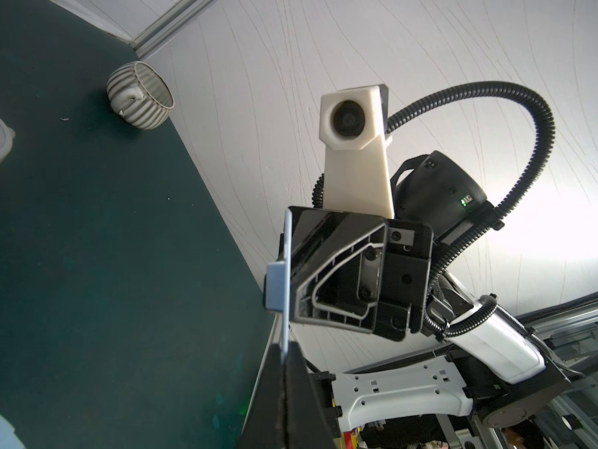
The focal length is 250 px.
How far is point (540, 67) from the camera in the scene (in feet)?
1.813

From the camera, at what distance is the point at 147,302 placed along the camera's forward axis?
0.328 m

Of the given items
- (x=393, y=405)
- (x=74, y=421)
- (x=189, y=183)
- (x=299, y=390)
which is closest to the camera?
(x=299, y=390)

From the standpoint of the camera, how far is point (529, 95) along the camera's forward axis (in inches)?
6.37

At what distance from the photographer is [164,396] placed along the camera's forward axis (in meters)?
0.301

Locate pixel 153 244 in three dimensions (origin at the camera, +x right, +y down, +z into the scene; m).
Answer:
(-0.226, 0.028, 0.375)

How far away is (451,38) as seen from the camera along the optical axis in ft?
1.798

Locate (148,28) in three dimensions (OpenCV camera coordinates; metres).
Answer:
(-0.351, -0.425, 0.546)

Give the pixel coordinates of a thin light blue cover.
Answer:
[278, 287]

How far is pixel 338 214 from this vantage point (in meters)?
0.167

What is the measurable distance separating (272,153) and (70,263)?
0.465 metres

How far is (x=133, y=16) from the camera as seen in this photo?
50.5 cm

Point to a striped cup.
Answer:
(140, 97)

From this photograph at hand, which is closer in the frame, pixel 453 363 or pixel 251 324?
pixel 453 363

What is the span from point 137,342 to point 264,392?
30.2 cm

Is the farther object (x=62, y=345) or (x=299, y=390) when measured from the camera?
(x=62, y=345)

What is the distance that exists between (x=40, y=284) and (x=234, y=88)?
0.528 meters

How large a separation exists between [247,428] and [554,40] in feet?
2.695

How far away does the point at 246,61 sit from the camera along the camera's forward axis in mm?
579
